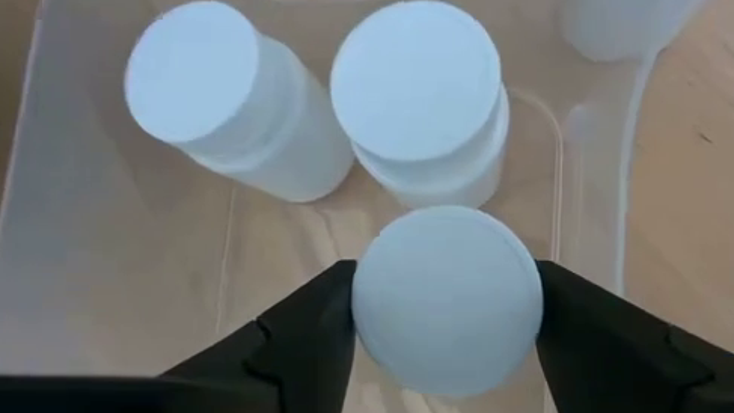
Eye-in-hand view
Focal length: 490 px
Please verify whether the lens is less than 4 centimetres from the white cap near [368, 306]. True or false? False
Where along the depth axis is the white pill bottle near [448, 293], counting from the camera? ~9.3 centimetres
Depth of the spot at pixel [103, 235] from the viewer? ~20.1 centimetres
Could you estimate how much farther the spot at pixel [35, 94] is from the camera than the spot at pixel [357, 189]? ~4.7 centimetres
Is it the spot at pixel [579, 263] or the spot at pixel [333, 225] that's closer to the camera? The spot at pixel [579, 263]
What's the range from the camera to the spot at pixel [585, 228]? ~15.4 centimetres
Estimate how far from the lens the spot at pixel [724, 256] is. ~14.2 centimetres
